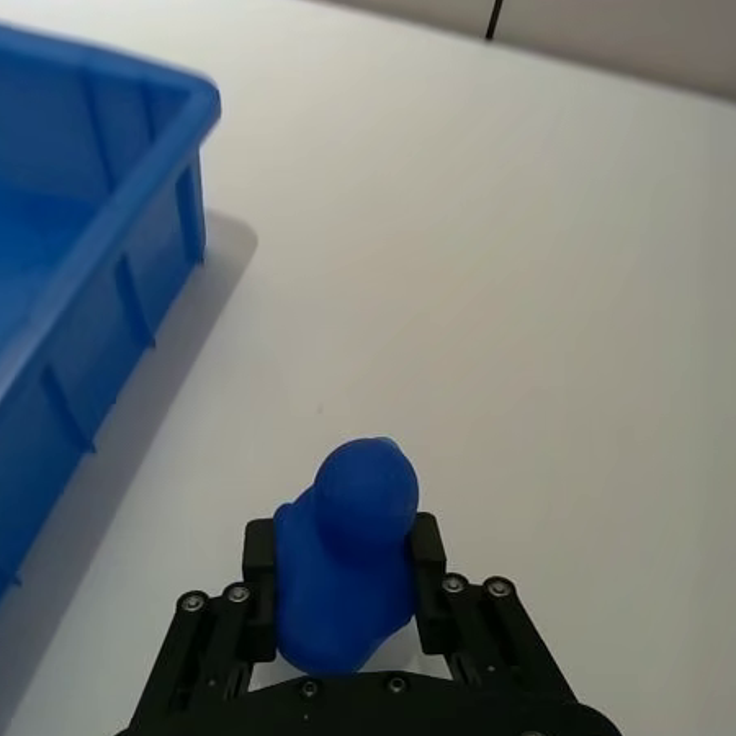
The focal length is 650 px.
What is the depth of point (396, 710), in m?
0.11
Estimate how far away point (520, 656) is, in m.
0.13
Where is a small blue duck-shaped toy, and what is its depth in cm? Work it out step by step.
Position in the image: (345, 573)
Endpoints: (277, 556), (406, 556)
Span in pixels = 406 − 277 = 129 px
Real span ≈ 3.2 cm
Distance = focal length × real span / span in pixels = 650 × 3.2 / 129 = 16.1 cm
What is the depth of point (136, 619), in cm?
19.7
